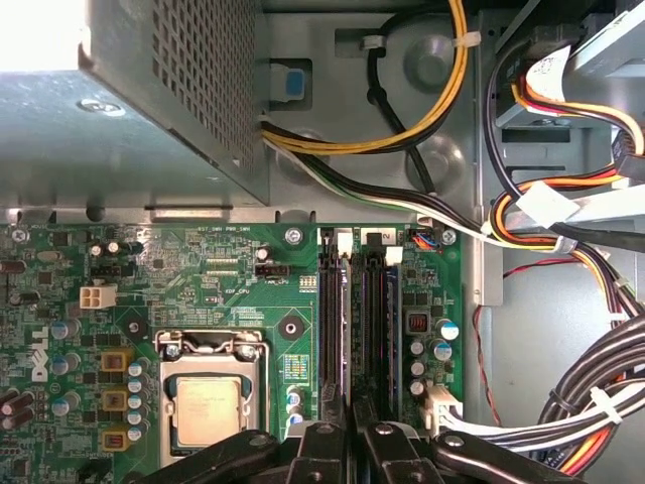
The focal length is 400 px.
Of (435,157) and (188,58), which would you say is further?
(435,157)

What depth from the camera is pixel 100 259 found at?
190mm

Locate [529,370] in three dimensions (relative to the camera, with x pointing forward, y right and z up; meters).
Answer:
(0.201, 0.106, -0.063)

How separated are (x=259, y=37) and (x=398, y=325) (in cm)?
13.7

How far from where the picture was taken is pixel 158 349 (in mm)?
185

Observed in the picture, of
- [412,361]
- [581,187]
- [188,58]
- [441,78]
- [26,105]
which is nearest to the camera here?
[26,105]

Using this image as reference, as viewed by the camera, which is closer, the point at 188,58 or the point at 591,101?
the point at 188,58

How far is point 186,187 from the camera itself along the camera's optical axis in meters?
0.139

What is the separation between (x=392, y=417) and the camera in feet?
0.560

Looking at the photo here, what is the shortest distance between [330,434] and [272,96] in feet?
0.526

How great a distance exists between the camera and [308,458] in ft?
0.278

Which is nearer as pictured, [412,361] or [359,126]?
[412,361]

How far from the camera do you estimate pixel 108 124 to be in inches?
2.79

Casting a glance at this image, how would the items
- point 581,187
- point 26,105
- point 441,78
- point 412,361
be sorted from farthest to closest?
point 441,78
point 412,361
point 581,187
point 26,105

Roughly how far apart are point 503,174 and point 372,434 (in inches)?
3.60

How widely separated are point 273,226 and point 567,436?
141mm

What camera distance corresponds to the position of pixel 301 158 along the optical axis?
0.589 feet

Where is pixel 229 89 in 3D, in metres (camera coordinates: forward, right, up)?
(0.122, -0.028, 0.048)

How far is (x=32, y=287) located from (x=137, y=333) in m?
0.056

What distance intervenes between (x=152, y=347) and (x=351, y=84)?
0.161 metres

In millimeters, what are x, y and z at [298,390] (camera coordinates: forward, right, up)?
(186, -10, -67)

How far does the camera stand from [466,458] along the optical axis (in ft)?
0.271

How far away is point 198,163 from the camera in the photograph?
103mm
